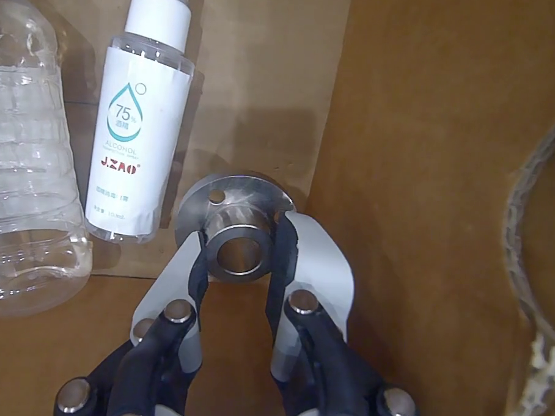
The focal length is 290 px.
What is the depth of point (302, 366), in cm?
8.0
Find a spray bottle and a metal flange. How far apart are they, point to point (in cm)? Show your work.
Spray bottle: pixel (147, 71), depth ≈ 12.1 cm
Metal flange: pixel (234, 210), depth ≈ 12.8 cm
Difference in the image plane ≈ 6.8 cm
Depth difference = 12.8 − 12.1 = 0.7 cm
Straight-line distance = √(difference in the image plane² + depth difference²) = √(6.8² + 0.7²) = 6.8 cm
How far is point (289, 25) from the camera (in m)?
0.149
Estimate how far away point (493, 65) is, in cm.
6.5
